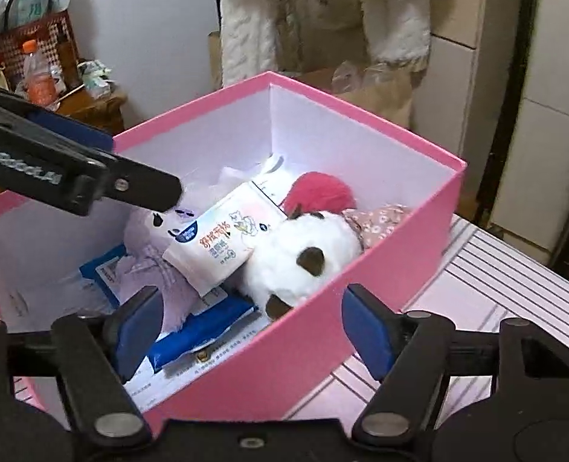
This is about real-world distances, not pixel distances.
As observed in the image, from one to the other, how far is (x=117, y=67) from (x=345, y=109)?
1.144 m

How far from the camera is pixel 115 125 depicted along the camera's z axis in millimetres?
984

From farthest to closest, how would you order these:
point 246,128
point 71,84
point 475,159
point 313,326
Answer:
point 475,159 > point 71,84 > point 246,128 > point 313,326

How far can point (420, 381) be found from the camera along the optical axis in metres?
0.072

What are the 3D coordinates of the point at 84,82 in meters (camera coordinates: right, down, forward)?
(-0.485, -0.357, 0.977)

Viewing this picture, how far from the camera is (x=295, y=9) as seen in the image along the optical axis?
1318 millimetres

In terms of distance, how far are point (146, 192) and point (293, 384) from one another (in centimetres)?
14.3

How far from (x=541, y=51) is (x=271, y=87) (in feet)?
2.421

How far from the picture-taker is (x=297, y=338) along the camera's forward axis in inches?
8.73

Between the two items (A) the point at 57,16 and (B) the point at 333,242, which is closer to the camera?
(B) the point at 333,242

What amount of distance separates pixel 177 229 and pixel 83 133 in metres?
0.106

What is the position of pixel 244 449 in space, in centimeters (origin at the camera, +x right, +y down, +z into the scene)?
(-0.5, 2.9, 5.5)

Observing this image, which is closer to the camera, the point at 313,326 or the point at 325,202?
the point at 313,326

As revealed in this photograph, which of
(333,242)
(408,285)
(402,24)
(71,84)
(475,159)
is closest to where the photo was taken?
(333,242)

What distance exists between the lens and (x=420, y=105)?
124.3 centimetres

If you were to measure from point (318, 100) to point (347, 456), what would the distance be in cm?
33.8

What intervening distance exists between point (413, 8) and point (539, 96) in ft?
1.276

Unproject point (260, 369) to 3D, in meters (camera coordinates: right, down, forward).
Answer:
(-0.011, 0.067, 0.211)

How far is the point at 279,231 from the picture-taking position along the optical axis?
296mm

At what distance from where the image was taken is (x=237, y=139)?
0.405 metres

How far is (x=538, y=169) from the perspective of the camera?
37.62 inches

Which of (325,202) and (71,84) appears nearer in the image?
(325,202)

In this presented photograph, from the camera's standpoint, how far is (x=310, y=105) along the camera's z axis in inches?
14.67
